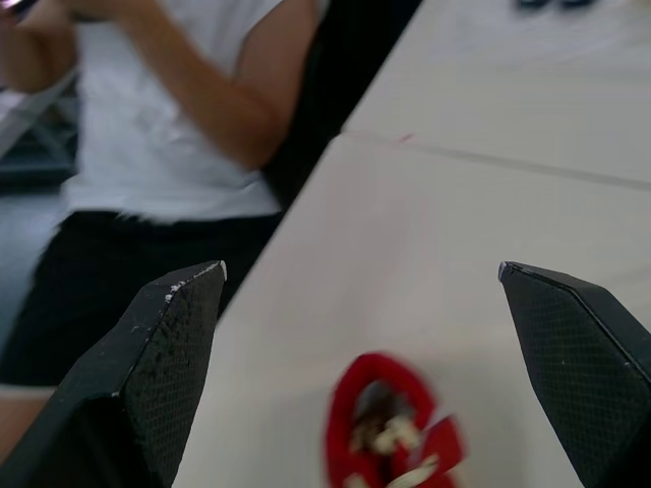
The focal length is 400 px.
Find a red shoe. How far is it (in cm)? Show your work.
Pixel: (397, 441)
Opposite edges: (329, 420), (454, 420)
Apparent size = 454 - 329 = 125 px
Actual size ≈ 5.8 cm
Distance from the camera = focal length · actual size / apparent size = 400 · 5.8 / 125 = 18.6 cm
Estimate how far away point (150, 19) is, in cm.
44.0
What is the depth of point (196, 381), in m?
0.081
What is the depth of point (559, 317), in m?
0.077
